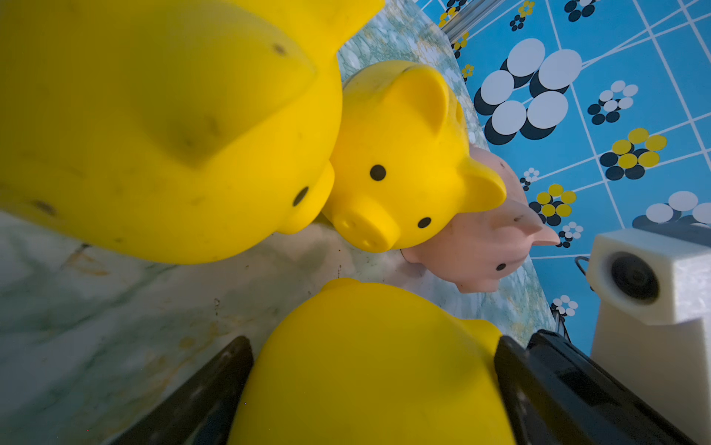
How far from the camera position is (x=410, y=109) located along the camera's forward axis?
4.42 inches

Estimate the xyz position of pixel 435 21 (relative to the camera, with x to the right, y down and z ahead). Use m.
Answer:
(0.178, -0.462, 0.652)

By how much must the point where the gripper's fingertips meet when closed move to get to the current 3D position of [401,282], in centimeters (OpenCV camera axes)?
(2.8, 0.4, 10.6)

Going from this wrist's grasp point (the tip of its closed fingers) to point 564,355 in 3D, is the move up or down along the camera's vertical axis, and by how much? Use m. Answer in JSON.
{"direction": "down", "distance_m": 0.024}

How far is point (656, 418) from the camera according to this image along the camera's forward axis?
112 millimetres

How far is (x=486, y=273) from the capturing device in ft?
0.632

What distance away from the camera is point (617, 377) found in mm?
133

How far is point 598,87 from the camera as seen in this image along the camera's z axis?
0.515m

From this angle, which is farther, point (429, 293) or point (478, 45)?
point (478, 45)

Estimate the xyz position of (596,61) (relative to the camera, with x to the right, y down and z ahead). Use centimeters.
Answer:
(47.3, -28.6, 51.3)

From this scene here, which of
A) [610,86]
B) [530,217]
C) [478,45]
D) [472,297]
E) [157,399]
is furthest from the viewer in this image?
[478,45]

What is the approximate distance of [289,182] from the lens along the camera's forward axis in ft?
0.236

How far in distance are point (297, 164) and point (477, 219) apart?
146 millimetres

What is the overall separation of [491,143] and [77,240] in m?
0.741

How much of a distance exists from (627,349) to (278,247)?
7.48 inches

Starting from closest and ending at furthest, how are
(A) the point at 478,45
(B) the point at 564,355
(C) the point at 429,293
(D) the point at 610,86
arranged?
1. (B) the point at 564,355
2. (C) the point at 429,293
3. (D) the point at 610,86
4. (A) the point at 478,45

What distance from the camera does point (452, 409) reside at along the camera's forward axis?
67 millimetres

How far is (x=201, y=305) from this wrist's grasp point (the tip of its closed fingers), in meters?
0.072

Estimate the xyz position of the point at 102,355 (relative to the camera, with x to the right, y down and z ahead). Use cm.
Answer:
(-8.8, 4.5, 8.3)

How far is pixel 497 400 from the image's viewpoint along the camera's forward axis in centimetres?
7.7

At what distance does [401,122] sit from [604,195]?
2.092 ft

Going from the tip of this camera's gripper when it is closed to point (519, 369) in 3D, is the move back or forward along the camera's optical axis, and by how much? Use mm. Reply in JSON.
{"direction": "back", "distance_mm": 18}

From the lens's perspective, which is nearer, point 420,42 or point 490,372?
point 490,372

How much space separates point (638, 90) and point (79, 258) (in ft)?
2.524

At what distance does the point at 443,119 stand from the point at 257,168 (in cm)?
8.5

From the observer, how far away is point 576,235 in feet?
1.850

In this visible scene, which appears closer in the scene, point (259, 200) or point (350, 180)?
point (259, 200)
